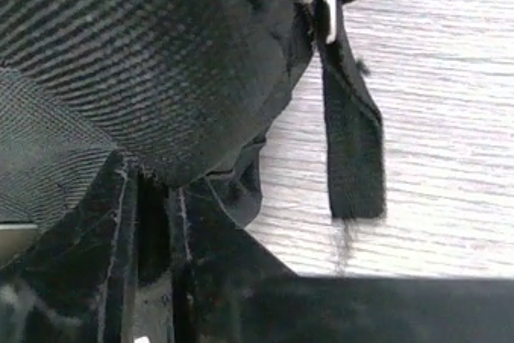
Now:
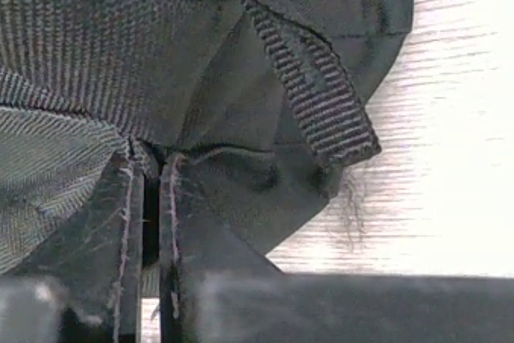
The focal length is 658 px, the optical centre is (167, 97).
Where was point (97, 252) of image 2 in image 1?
on the gripper
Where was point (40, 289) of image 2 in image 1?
on the gripper
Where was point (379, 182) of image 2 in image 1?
out of view
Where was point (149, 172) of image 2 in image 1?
on the gripper
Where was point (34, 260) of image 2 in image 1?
on the gripper
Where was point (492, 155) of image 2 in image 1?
out of view
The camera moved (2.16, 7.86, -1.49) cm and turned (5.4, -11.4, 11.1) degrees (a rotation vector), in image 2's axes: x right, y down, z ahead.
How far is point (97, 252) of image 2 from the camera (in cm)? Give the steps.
Match in image 1: it moves with the camera, so can't triangulate
Depth ≈ 8.9 cm
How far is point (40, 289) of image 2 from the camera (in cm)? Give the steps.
Match in image 1: it moves with the camera, so can't triangulate
Depth ≈ 3.7 cm
